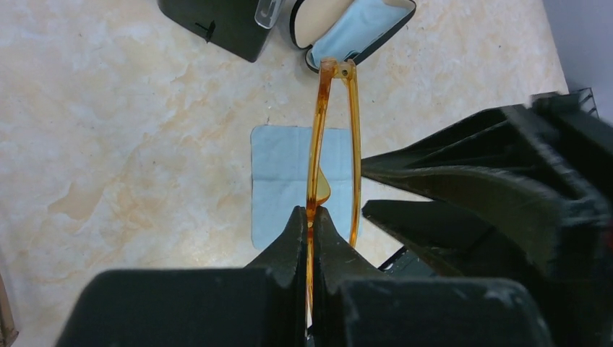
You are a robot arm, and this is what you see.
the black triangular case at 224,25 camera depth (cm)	29
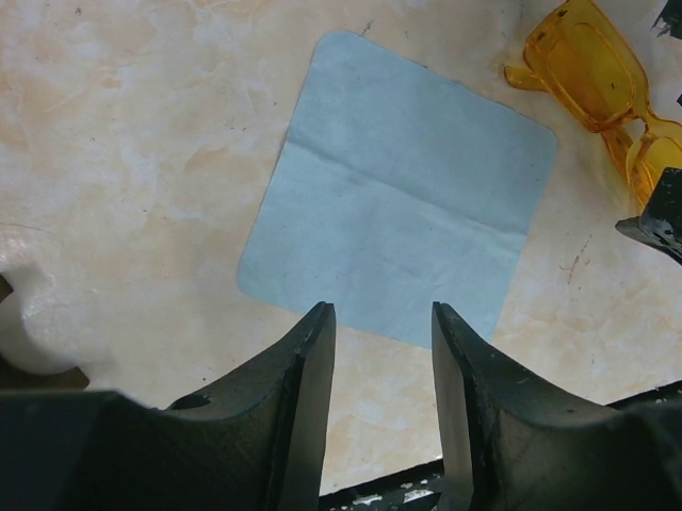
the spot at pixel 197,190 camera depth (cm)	21
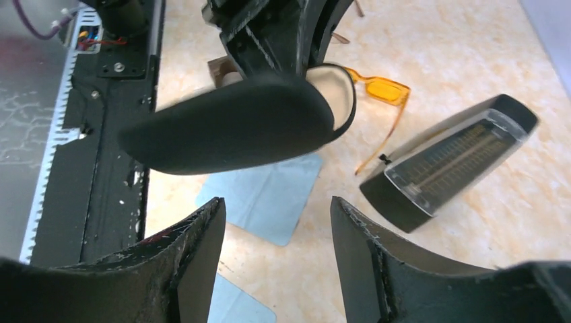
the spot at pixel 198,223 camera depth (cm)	10
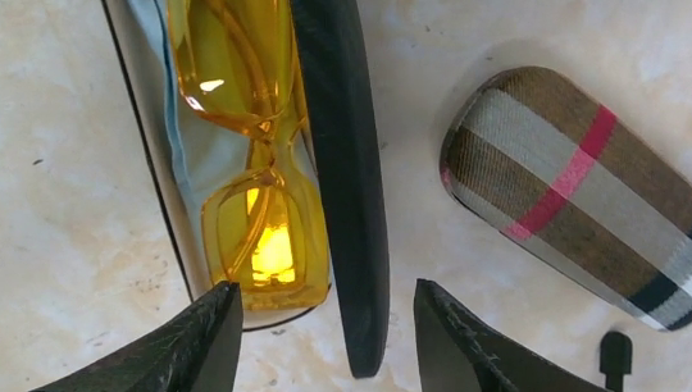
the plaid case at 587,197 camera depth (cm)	21
